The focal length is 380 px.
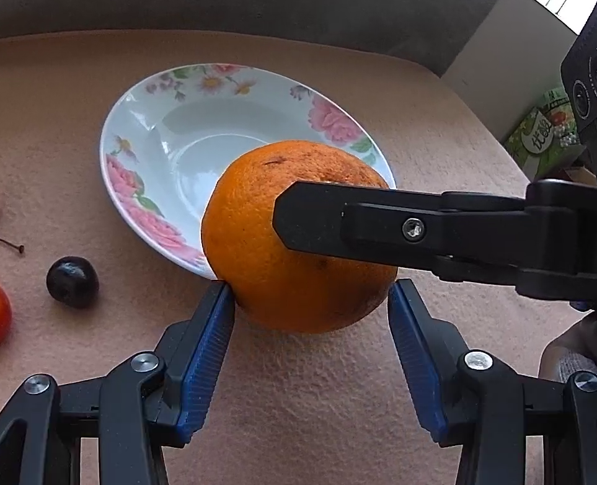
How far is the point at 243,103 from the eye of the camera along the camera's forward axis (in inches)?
10.08

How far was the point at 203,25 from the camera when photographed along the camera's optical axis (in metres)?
0.287

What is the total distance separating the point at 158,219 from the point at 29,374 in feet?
0.321

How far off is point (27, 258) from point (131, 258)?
5.7 centimetres

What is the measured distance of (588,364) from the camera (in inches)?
3.46

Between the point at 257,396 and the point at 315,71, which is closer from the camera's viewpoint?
the point at 257,396

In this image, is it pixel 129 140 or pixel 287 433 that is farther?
pixel 129 140

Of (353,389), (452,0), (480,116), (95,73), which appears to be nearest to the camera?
(353,389)

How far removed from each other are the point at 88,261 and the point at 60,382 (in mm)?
63

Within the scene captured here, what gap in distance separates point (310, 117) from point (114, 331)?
0.641 feet

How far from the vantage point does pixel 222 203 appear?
119 millimetres

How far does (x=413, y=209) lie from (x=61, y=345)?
0.154 meters

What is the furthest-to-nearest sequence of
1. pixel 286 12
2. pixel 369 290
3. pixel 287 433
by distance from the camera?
pixel 286 12, pixel 287 433, pixel 369 290

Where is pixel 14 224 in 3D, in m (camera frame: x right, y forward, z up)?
(-0.150, 0.161, 0.004)

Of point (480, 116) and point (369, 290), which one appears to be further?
point (480, 116)

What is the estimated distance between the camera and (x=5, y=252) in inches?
5.98

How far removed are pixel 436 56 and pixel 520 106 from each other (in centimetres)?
34.4

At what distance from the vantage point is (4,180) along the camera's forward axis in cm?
16.9

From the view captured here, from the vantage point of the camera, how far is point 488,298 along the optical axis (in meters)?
0.248

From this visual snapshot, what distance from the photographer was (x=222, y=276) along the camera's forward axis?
12.1 centimetres

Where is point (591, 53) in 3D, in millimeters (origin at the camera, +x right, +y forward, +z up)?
(116, 103, 70)

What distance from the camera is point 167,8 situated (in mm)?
253

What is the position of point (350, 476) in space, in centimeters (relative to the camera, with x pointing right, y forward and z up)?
(2.2, 15.1, -10.9)
